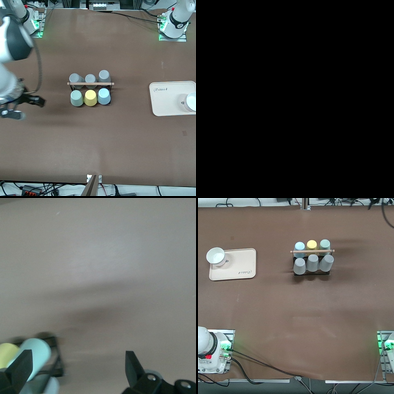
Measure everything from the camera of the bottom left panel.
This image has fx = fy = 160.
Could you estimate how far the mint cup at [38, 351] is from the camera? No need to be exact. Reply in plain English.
From the lens, the mint cup at [38, 351] is about 38 centimetres away.
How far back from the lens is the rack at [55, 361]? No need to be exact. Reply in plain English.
From the lens, the rack at [55, 361] is about 44 centimetres away.
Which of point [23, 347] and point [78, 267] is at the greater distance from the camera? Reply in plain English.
Comparing point [23, 347] with point [78, 267], the object at greater depth is point [78, 267].
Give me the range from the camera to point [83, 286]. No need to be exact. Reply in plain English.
From where the picture was taken, point [83, 286] is about 46 centimetres away.
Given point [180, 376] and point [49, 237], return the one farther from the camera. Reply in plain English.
Between point [180, 376] and point [49, 237], the one lying at greater depth is point [180, 376].
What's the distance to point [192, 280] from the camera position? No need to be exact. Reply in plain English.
Point [192, 280] appears at a camera distance of 46 centimetres.
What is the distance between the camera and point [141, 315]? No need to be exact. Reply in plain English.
Point [141, 315] appears at a camera distance of 47 centimetres.
